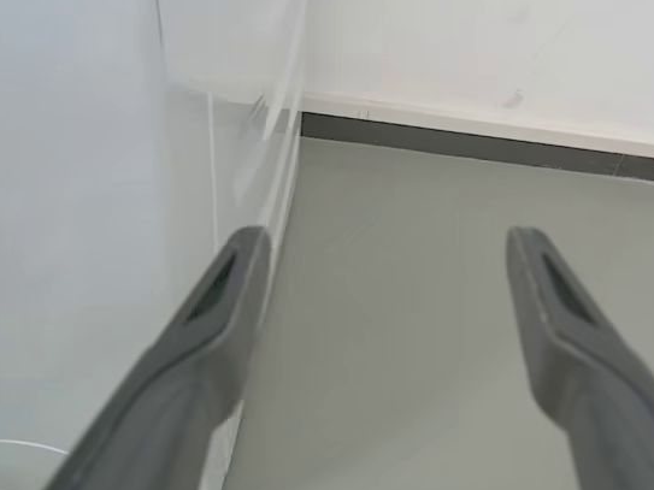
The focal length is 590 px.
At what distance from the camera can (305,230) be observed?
78.0 cm

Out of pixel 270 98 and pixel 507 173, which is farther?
pixel 507 173

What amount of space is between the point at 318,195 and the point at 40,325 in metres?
0.548

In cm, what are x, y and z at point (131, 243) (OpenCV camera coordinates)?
(-8.4, -0.1, 26.6)

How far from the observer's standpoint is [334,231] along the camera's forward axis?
2.567 ft

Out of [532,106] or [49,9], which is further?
[532,106]

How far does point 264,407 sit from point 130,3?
46.4 centimetres

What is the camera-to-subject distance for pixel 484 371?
63.4 centimetres

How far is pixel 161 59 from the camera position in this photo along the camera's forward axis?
0.685 feet

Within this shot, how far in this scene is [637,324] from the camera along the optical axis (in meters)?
0.688

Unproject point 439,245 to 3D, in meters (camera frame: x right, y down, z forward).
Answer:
(0.148, -0.001, 0.775)

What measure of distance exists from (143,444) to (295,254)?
0.677 metres

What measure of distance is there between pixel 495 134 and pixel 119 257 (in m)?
0.710

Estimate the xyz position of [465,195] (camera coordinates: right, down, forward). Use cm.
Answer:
(20.2, -7.3, 85.2)

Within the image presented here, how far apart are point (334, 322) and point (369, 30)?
0.412 meters

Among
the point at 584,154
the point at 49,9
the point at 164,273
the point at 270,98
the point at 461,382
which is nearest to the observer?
the point at 49,9

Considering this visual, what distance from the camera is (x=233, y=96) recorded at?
33.1 cm

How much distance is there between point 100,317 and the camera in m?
0.303

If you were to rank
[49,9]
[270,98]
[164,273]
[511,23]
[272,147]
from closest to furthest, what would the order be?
[49,9] → [164,273] → [270,98] → [272,147] → [511,23]

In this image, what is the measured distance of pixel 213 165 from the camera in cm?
30.2

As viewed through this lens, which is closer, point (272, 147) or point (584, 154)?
point (272, 147)

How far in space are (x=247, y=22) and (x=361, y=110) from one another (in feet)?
1.814

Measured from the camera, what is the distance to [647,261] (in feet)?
2.528
